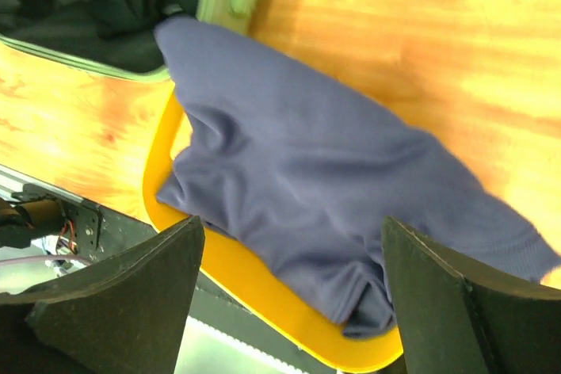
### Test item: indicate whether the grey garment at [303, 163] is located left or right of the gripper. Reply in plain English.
To bring the tool in line with the grey garment at [303, 163], nudge it right.

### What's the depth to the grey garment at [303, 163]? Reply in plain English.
The camera is separated from the grey garment at [303, 163] by 30.9cm.

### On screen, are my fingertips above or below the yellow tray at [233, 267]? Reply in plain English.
In the photo, the fingertips are above the yellow tray at [233, 267].

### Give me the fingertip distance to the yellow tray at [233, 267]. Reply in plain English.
The yellow tray sits 24.3cm from the gripper's fingertips.

